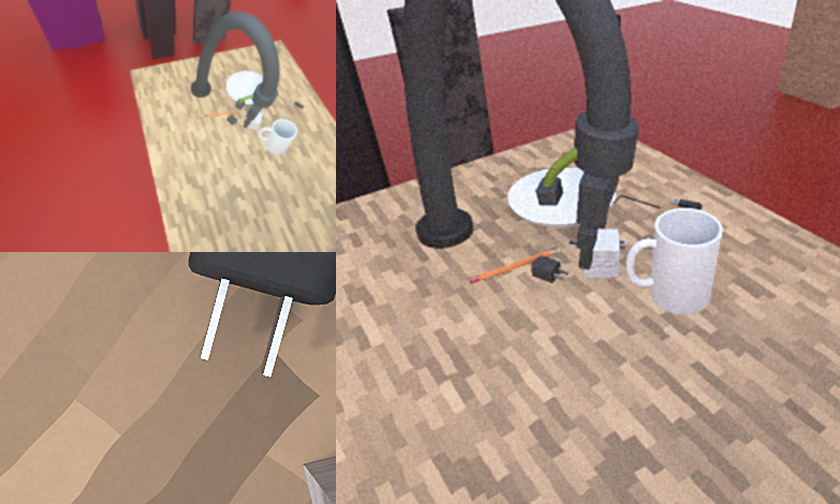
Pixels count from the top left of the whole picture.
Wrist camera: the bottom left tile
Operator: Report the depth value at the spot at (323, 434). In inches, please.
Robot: 5.5 in.
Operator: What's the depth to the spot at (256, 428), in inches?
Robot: 5.6 in.
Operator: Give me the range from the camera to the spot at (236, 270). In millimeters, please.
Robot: 114 mm.
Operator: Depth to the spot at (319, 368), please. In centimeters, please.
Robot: 14.0 cm.
